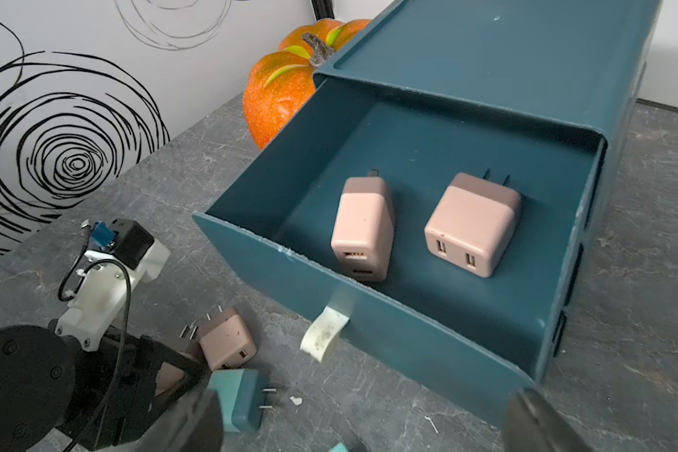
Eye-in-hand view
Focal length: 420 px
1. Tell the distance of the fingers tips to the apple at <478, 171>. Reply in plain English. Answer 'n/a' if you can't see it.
n/a
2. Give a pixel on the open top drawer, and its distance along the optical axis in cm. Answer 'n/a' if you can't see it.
<424, 337>, 17 centimeters
